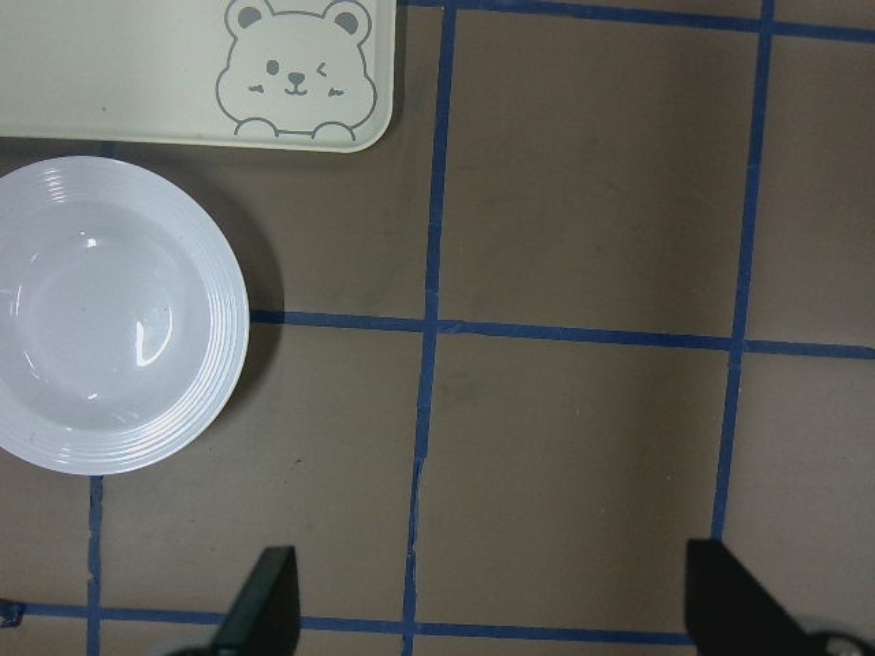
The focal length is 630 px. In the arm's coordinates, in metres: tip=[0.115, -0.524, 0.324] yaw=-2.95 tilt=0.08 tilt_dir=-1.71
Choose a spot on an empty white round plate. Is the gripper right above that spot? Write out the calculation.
Empty white round plate: pixel (110, 334)
Where the gripper would land: (447, 395)
Offset right in the image ≈ -0.251 m
Offset up in the image ≈ 0.053 m
Image right, in the arm's axes = (cos(yaw), sin(yaw)) = (cos(-2.95), sin(-2.95)) = (-0.982, -0.190)
Image up, in the arm's axes = (-sin(yaw), cos(yaw)) = (0.190, -0.982)
Move = offset right * image right + offset up * image up = -0.251 * (-0.982, -0.190) + 0.053 * (0.190, -0.982) = (0.257, -0.004) m
Goal = tip + move = (0.115, -0.524) + (0.257, -0.004) = (0.372, -0.528) m
Length of the move = sqrt(0.257^2 + (-0.004)^2) = 0.257 m
Lined up (within 0.02 m)? 0.257 >= 0.02, so no
